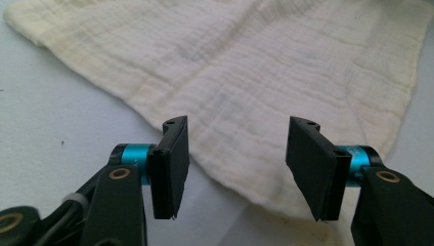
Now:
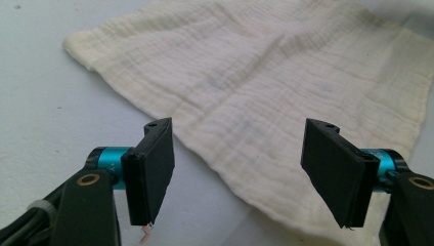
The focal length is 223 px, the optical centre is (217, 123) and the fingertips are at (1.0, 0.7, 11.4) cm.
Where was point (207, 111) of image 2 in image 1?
[177, 85]
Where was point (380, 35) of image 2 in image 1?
out of view
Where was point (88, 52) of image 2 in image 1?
[35, 25]
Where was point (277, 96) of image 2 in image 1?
[257, 66]
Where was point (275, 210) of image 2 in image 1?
[256, 192]
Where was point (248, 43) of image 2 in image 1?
[223, 9]
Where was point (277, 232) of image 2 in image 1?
[258, 215]
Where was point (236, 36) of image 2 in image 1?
[211, 2]
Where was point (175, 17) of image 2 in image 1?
out of view
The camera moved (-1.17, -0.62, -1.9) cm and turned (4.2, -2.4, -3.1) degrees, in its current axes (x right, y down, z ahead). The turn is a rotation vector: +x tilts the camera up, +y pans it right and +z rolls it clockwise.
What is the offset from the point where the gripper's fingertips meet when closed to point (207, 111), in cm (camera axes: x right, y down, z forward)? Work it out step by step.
In image 1: (177, 85)
Lens distortion: small
With the camera's turn undone = (177, 85) rotated by (-4.2, 2.4, 3.1) degrees = (189, 100)
Disparity in x = 189 − 207 = -18 px
Pixels from centre = 189 − 217 = -28 px
Depth = (focal length × move right − pixels from centre × move ahead) ÷ disparity = (223 × (-1.17) − (-28) × (-1.9)) ÷ (-18) = (-260.91 − 53.2) ÷ (-18) = -314.11 ÷ (-18) = 17.5 cm
Right of the camera = (x − centre x) × depth ÷ focal length = (207 − 217) × 17.5 ÷ 223 = -0.8 cm
Down from the camera = (y − centre y) × depth ÷ focal length = (111 − 123) × 17.5 ÷ 223 = -0.9 cm
From the fingertips = (right, down, depth) − fingertips = (-0.8, -0.9, 17.5) − (1.0, 0.7, 11.4) = (-1.8, -1.6, 6.1) cm
If I closed now, would that point be between the fingertips? no
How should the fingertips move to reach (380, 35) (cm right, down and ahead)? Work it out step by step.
In image 1: out of view, so can't triangulate
Depth by eye ≈ 26.0 cm
Right of the camera ≈ 19.2 cm
Down from the camera ≈ -10.4 cm
From the fingertips = (right, down, depth) − fingertips = (19.2, -10.4, 26.0) − (1.0, 0.7, 11.4) = (18.2, -11.1, 14.6) cm
If I closed now, would that point be between the fingertips? no
